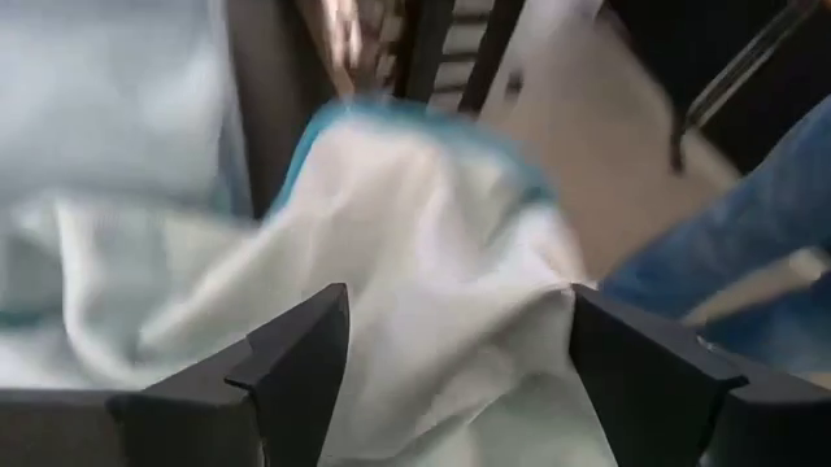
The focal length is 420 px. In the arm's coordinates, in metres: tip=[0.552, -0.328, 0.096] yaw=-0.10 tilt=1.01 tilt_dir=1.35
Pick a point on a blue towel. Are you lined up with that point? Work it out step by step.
Blue towel: pixel (429, 234)
Going straight down, the gripper lands at: (457, 311)
Offset right in the image ≈ -0.010 m
Offset up in the image ≈ 0.017 m
Image right, in the arm's axes = (cos(yaw), sin(yaw)) = (cos(-0.10), sin(-0.10)) = (0.995, -0.100)
Image up, in the arm's axes = (-sin(yaw), cos(yaw)) = (0.100, 0.995)
Move = offset right × image right + offset up × image up = -0.010 × (0.995, -0.100) + 0.017 × (0.100, 0.995) = (-0.008, 0.018) m
New position = tip + move = (0.552, -0.328) + (-0.008, 0.018) = (0.544, -0.310) m
Length of the move = √((-0.008)² + 0.018²) = 0.01970 m
Lined up (within 0.02 m)? 0.01970 < 0.02, so yes
